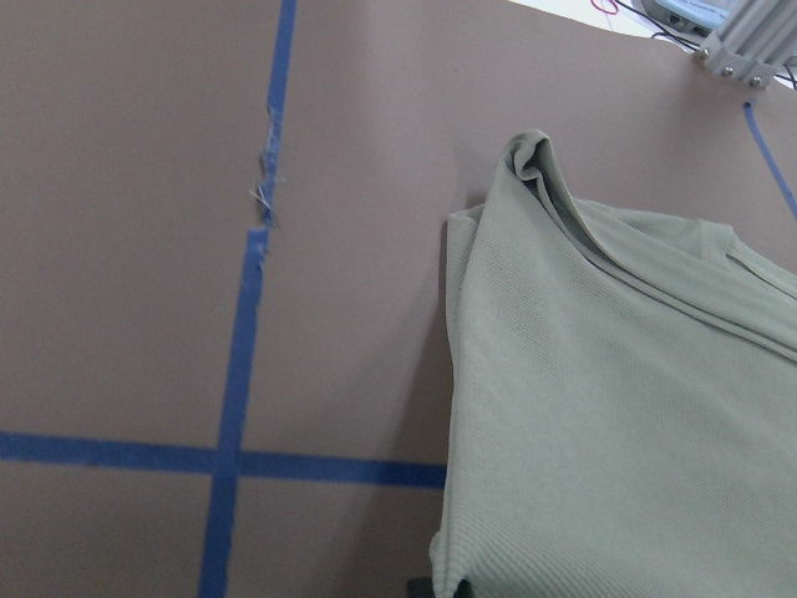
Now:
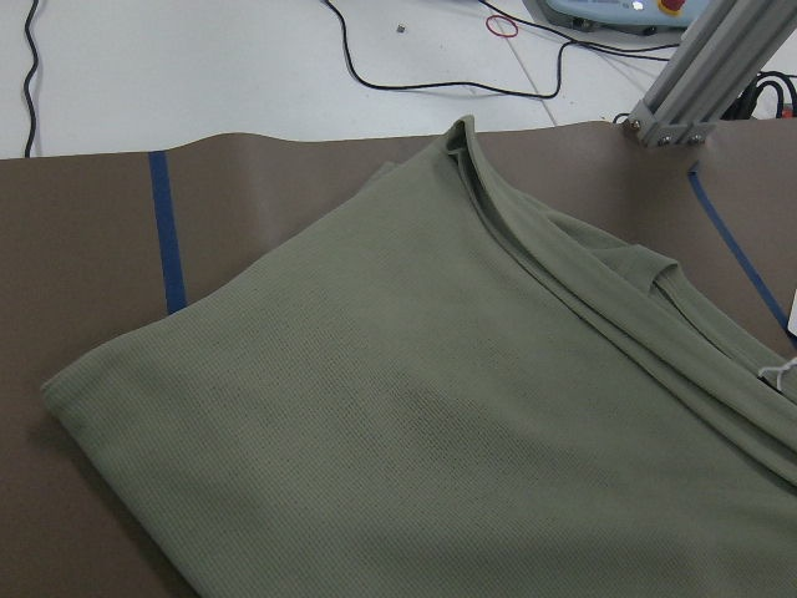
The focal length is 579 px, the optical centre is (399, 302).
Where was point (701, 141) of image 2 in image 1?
[762, 86]
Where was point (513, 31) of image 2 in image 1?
[613, 10]
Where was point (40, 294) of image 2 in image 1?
out of view
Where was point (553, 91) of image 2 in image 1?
hidden
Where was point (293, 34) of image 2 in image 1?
out of view
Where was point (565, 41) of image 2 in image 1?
[659, 31]
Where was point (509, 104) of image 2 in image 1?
hidden
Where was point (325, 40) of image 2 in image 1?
out of view
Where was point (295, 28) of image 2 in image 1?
out of view
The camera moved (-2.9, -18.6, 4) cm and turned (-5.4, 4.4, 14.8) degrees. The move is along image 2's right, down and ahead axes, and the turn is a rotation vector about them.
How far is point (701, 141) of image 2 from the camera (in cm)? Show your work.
In image 1: (762, 86)
Lens distortion: small
With the camera's turn undone = (762, 86) rotated by (5.4, -4.4, -14.8) degrees = (645, -50)
Shift in y = -50 - 141 = -191 px
Pixels from centre = -50 - 302 = -352 px
Depth = (focal length * move down - pixels from centre * move ahead) / shift = (579 * (-18.6) - (-352) * 4) / (-191) = (-10769.4 - (-1408)) / (-191) = -9361.4 / (-191) = 49.0 cm
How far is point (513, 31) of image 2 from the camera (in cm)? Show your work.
In image 1: (613, 10)
Lens distortion: small
With the camera's turn undone = (613, 10) rotated by (5.4, -4.4, -14.8) degrees = (484, -97)
Shift in y = -97 - 31 = -128 px
Pixels from centre = -97 - 302 = -399 px
Depth = (focal length * move down - pixels from centre * move ahead) / shift = (579 * (-18.6) - (-399) * 4) / (-128) = (-10769.4 - (-1596)) / (-128) = -9173.4 / (-128) = 71.7 cm
